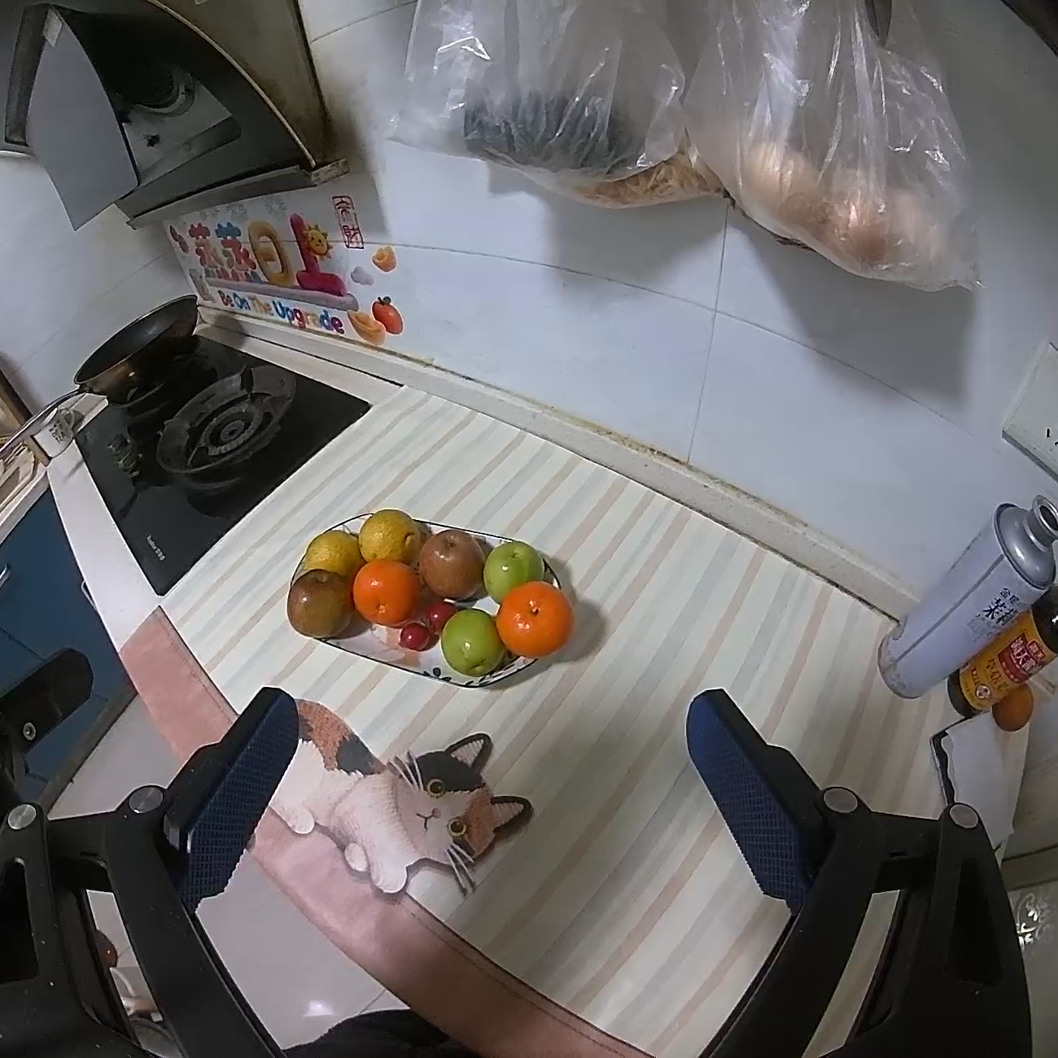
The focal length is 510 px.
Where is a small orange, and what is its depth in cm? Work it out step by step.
Location: (387, 589)
Edge pixels: (353, 588), (420, 597)
Size in pixels = sqrt((420 - 353)**2 + (597 - 588)**2) = 68 px
Actual size ~ 6.3 cm
Depth = focal length * actual size / size in pixels = 510 * 6.3 / 68 = 47.2 cm
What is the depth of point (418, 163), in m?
0.407
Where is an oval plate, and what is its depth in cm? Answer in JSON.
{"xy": [369, 640], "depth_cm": 47.4}
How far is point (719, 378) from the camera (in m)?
0.406
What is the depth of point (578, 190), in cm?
30.1
